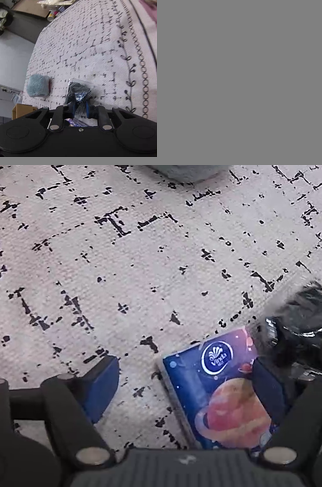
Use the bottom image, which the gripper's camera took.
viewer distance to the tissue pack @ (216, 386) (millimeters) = 155
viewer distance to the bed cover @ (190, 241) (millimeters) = 201
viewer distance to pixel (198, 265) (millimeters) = 196
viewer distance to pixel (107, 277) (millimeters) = 179
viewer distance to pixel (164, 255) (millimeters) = 193
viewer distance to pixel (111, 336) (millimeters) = 169
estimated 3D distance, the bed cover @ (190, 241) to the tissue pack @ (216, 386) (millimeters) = 97
